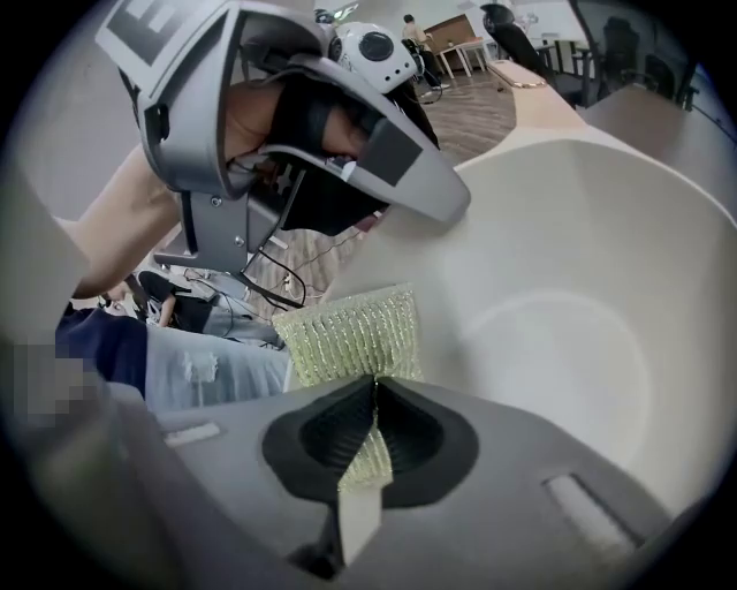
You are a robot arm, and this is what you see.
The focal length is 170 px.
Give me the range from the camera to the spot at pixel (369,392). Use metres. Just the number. 0.09
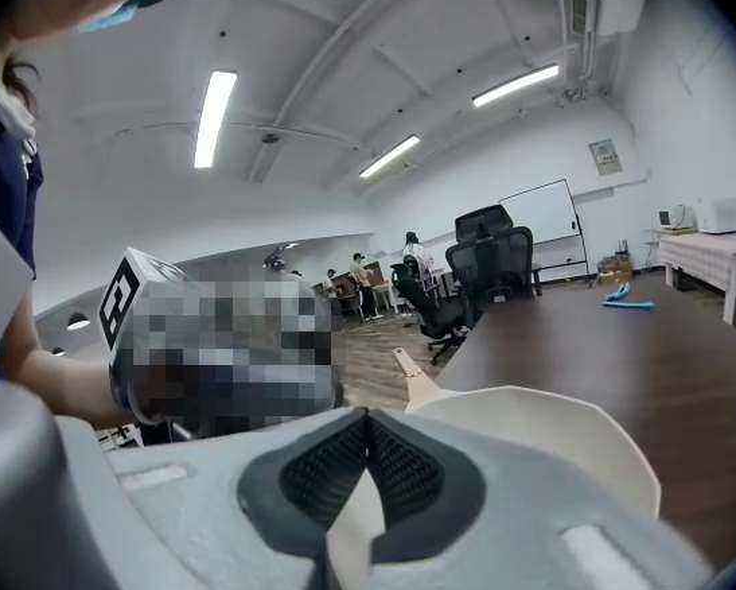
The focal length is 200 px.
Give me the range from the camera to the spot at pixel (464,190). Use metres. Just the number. 3.79
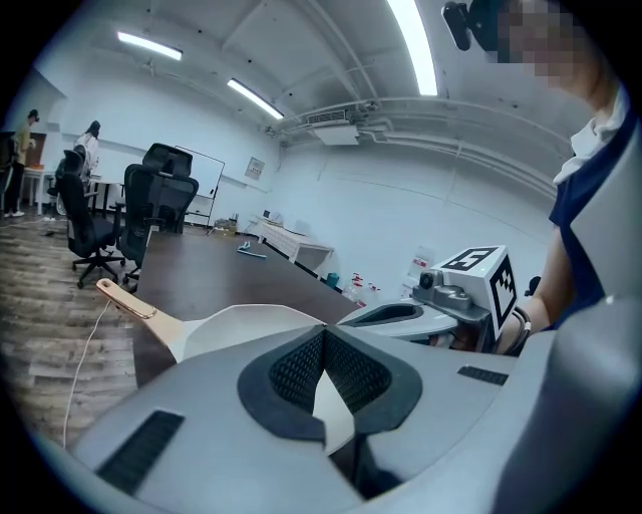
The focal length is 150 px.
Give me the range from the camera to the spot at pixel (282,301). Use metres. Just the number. 0.54
